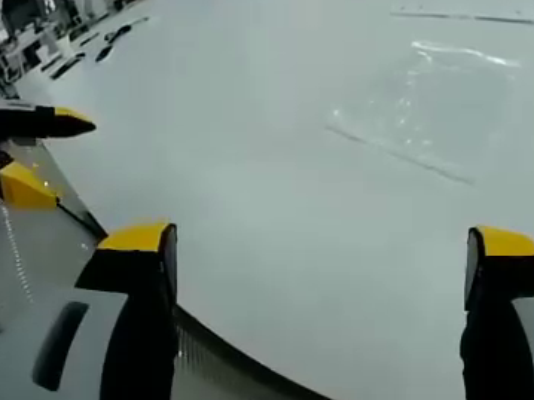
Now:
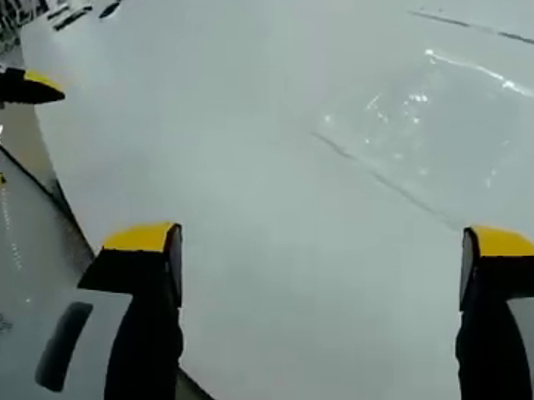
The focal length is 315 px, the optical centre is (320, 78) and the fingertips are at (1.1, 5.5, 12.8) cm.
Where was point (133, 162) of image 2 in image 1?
[162, 181]
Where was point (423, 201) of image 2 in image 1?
[432, 165]
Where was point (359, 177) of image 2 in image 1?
[370, 156]
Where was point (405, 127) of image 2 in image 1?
[404, 110]
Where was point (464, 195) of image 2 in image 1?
[468, 158]
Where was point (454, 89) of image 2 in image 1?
[443, 73]
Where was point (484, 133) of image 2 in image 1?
[476, 104]
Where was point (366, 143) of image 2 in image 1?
[372, 127]
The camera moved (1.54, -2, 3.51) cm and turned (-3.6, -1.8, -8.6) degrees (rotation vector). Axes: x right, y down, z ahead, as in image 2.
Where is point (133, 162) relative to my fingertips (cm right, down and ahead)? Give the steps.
In image 1: (162, 181)
Lens distortion: too large to triangulate
Depth by eye ≈ 27.9 cm
Right of the camera ≈ -19.5 cm
Down from the camera ≈ 8.8 cm
From the fingertips = (right, down, depth) − fingertips = (-19.5, 8.8, 27.9) − (1.1, 5.5, 12.8) = (-20.6, 3.3, 15.1) cm
Between the fingers? no
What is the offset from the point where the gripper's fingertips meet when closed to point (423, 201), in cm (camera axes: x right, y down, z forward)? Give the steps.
In image 1: (432, 165)
Lens distortion: noticeable, but triangulation still works here
With the camera's turn undone = (432, 165) rotated by (3.6, 1.8, 8.6) degrees = (428, 161)
Parallax in y = 161 − 201 = -40 px
Pixels from centre = 161 − 78 = 83 px
Depth = (focal length × move down − pixels from centre × move ahead) ÷ parallax = (315 × (-2) − 83 × 3.51) ÷ (-40) = (-630 − 291.33) ÷ (-40) = -921.33 ÷ (-40) = 23.0 cm
Right of the camera ≈ 8.3 cm
Down from the camera ≈ 9.9 cm
From the fingertips = (right, down, depth) − fingertips = (8.3, 9.9, 23.0) − (1.1, 5.5, 12.8) = (7.2, 4.4, 10.2) cm
Between the fingers? no
